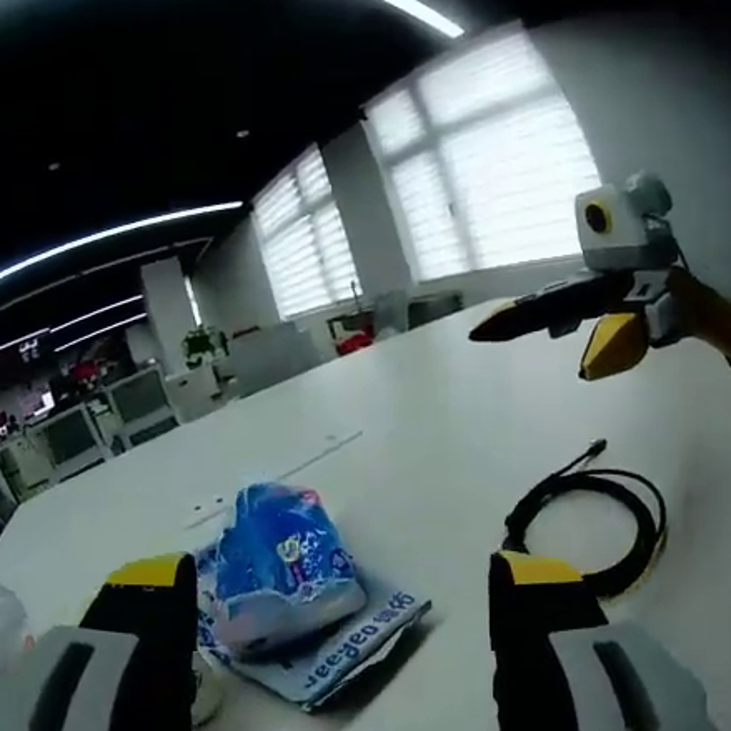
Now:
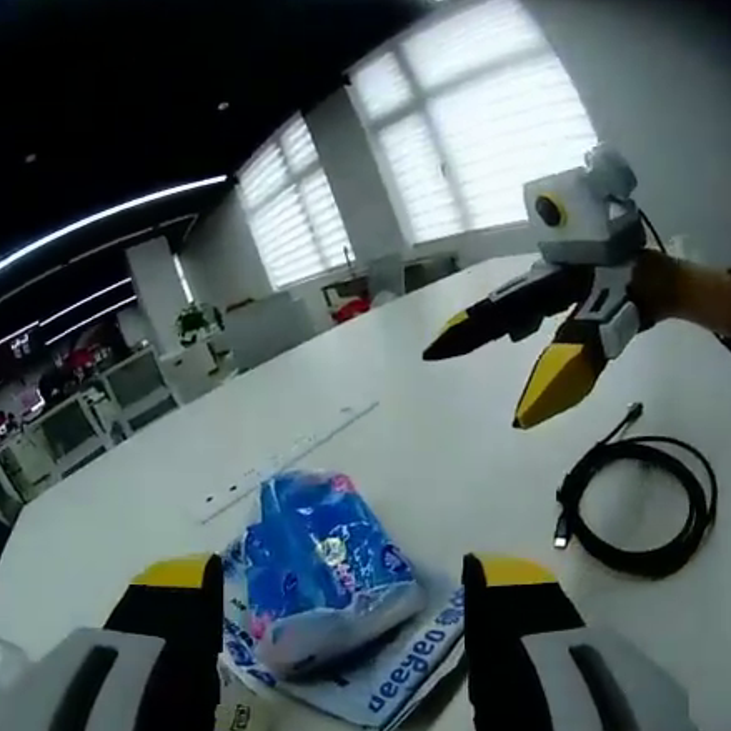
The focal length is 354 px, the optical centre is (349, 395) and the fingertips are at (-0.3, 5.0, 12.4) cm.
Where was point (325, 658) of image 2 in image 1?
[276, 642]
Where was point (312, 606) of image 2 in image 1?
[261, 587]
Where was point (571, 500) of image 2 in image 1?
[519, 525]
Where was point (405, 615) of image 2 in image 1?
[347, 611]
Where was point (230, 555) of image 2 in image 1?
[207, 554]
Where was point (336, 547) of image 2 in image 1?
[293, 547]
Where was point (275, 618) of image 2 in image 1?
[231, 596]
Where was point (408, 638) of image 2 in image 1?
[347, 631]
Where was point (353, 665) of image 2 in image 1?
[301, 652]
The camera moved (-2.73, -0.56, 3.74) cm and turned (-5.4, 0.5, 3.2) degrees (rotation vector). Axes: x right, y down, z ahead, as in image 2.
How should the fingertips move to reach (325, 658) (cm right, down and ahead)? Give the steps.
Match in image 1: (276, 642)
Lens distortion: large, but it mostly cancels out here
Without the rotation = (276, 642) rotated by (5.4, -0.5, -3.2) degrees = (289, 599)
Shift in y = 599 − 658 = -59 px
Pixels from centre = 599 − 395 = 204 px
Depth = (focal length × move down − pixels from centre × move ahead) ÷ shift = (354 × (-0.56) − 204 × 3.74) ÷ (-59) = (-198.24 − 762.96) ÷ (-59) = -961.2 ÷ (-59) = 16.3 cm
Right of the camera ≈ -1.4 cm
Down from the camera ≈ 15.3 cm
Offset = (right, down, depth) − fingertips = (-1.4, 15.3, 16.3) − (-0.3, 5.0, 12.4) = (-1.1, 10.3, 3.9) cm
Between the fingers? no
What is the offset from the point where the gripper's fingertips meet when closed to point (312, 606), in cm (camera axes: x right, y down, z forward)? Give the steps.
Match in image 1: (261, 587)
Lens distortion: large, but it mostly cancels out here
Without the rotation = (261, 587) rotated by (5.4, -0.5, -3.2) degrees = (271, 551)
Shift in y = 551 − 606 = -55 px
Pixels from centre = 551 − 395 = 156 px
Depth = (focal length × move down − pixels from centre × move ahead) ÷ shift = (354 × (-0.56) − 156 × 3.74) ÷ (-55) = (-198.24 − 583.44) ÷ (-55) = -781.68 ÷ (-55) = 14.2 cm
Right of the camera ≈ -1.7 cm
Down from the camera ≈ 9.8 cm
Offset = (right, down, depth) − fingertips = (-1.7, 9.8, 14.2) − (-0.3, 5.0, 12.4) = (-1.4, 4.8, 1.8) cm
Between the fingers? no
